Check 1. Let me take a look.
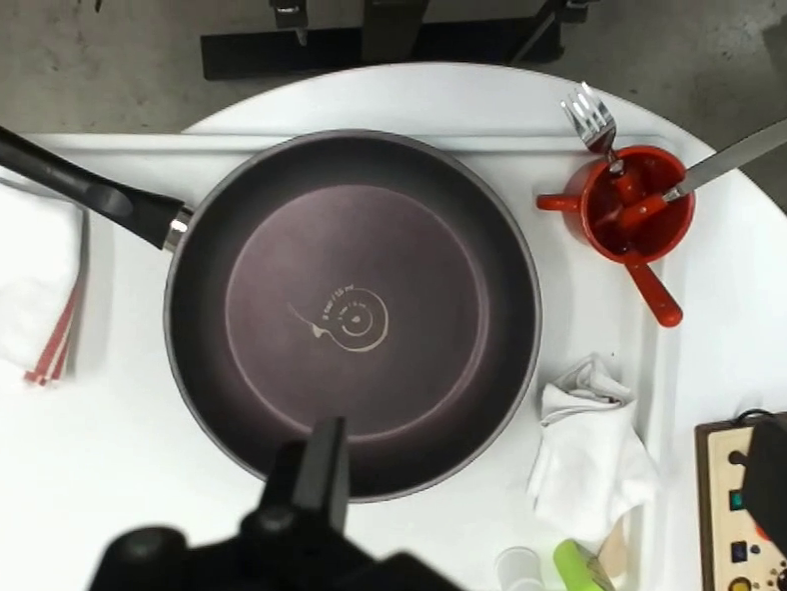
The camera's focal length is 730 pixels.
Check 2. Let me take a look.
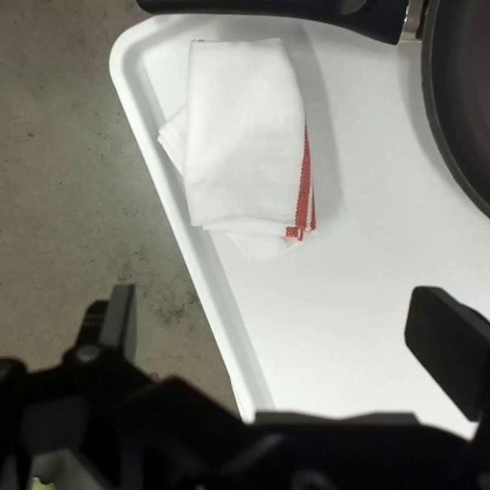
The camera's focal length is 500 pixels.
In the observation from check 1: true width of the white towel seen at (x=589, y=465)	4.7 inches
